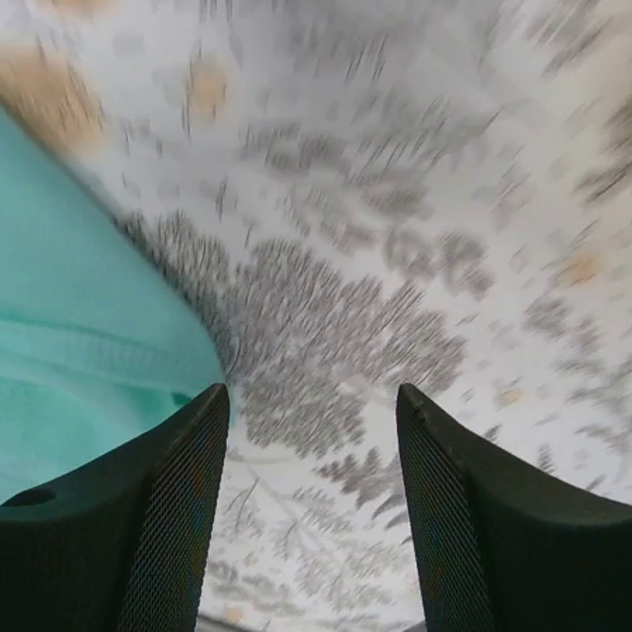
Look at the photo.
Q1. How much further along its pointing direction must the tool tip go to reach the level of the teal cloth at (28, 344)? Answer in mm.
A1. 30 mm

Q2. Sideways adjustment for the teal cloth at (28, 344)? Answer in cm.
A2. left by 9.3 cm

